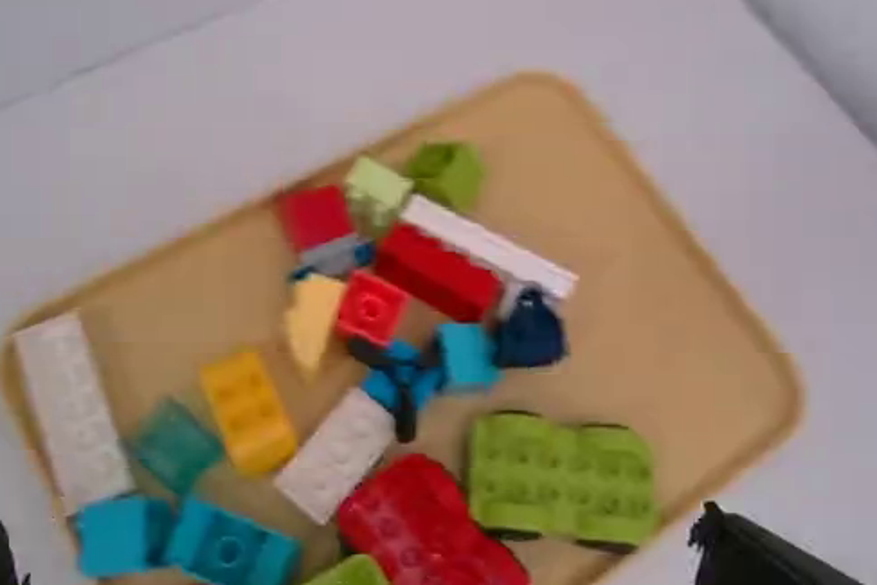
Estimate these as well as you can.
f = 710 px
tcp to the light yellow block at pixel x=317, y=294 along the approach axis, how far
256 mm along the approach axis.

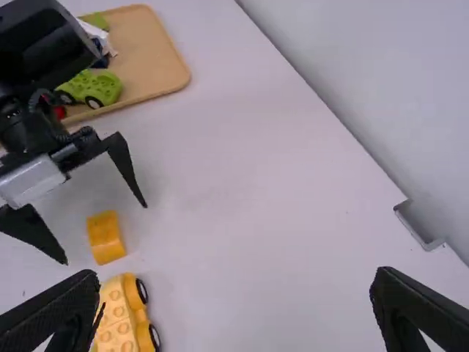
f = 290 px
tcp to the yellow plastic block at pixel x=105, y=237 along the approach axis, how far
192 mm along the approach axis.

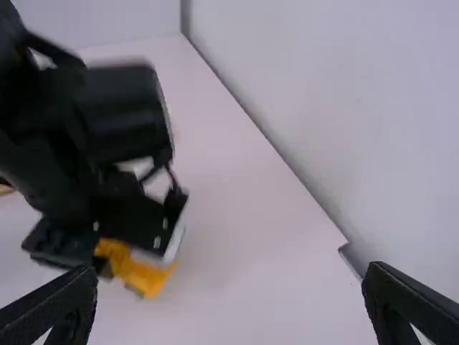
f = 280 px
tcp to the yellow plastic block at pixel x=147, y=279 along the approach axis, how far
157 mm along the approach axis.

